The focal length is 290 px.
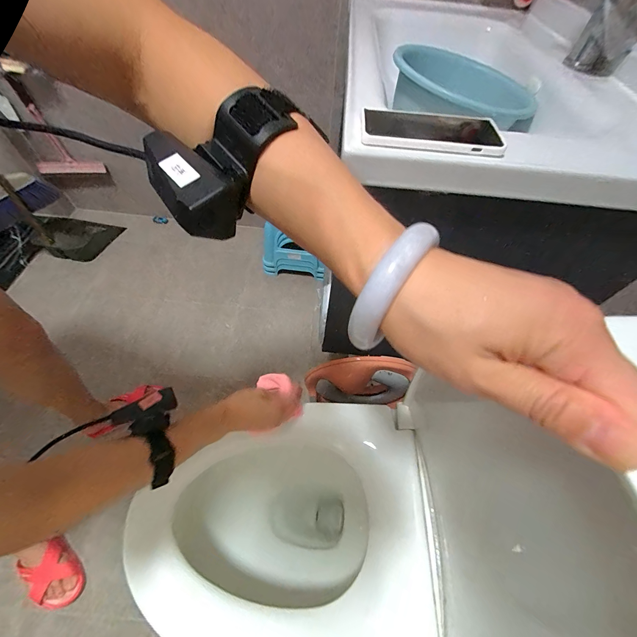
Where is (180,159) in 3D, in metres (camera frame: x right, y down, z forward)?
(-0.075, -0.087, 0.160)

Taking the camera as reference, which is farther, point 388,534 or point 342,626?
point 388,534

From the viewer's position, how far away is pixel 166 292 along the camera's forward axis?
46.17 inches

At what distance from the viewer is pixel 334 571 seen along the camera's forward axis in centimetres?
54.9

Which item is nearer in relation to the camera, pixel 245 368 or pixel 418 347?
pixel 418 347

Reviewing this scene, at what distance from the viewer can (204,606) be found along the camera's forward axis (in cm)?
39.7

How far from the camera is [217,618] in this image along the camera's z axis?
391 millimetres

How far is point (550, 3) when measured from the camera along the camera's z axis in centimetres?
66.3

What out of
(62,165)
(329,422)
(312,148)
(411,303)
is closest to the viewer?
(411,303)

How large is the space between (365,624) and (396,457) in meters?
0.217

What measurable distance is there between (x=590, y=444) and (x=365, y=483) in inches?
18.29

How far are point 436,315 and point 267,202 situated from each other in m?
0.116

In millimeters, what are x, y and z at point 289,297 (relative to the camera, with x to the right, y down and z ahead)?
(-113, -83, 1157)

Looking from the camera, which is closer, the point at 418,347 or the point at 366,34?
the point at 418,347

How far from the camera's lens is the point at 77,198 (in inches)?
48.21

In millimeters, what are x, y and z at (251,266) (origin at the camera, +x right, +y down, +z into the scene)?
(-276, -217, 1216)

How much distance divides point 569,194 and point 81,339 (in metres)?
1.359

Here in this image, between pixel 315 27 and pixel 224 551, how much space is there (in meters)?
1.226

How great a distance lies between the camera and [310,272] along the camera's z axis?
1172 millimetres

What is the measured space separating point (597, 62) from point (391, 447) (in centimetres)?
77.4

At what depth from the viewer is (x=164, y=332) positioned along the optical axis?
1088mm

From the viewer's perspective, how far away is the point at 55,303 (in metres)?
1.121

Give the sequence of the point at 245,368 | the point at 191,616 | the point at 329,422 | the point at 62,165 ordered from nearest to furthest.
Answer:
the point at 191,616
the point at 329,422
the point at 245,368
the point at 62,165
